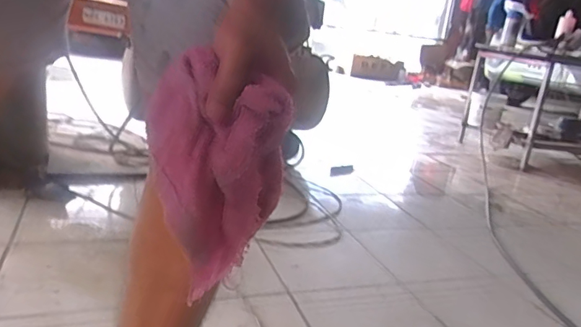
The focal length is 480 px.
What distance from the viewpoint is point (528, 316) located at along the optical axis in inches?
46.79

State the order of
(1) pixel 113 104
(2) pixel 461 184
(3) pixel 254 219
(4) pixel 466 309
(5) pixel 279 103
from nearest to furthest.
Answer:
(5) pixel 279 103 < (3) pixel 254 219 < (4) pixel 466 309 < (1) pixel 113 104 < (2) pixel 461 184

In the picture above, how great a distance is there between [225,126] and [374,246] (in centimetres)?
115.4

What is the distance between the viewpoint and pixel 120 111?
7.062ft

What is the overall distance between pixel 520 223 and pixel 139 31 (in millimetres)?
1794

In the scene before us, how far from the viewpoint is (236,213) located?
0.393m

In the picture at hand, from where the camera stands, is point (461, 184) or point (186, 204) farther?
point (461, 184)

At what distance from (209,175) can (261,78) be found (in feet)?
0.297

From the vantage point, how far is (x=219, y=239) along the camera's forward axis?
1.352ft

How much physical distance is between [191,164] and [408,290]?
38.38 inches

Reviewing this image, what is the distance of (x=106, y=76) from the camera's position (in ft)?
6.992

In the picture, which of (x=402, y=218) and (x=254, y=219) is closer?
(x=254, y=219)

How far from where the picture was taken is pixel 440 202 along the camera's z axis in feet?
6.814

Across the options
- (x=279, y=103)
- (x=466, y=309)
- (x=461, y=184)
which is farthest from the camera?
(x=461, y=184)

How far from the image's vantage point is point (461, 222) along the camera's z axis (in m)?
1.767

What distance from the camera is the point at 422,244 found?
1.522 metres

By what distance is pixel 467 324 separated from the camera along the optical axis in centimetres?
114.0

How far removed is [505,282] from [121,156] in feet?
4.653

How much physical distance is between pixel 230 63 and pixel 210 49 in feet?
0.094

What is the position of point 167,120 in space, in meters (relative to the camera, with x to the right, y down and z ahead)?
(-0.103, -0.036, 0.397)

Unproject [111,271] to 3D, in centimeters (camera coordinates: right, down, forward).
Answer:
(-41.1, 24.8, 109.2)

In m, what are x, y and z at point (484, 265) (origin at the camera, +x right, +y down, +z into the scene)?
(0.591, 0.311, 1.452)
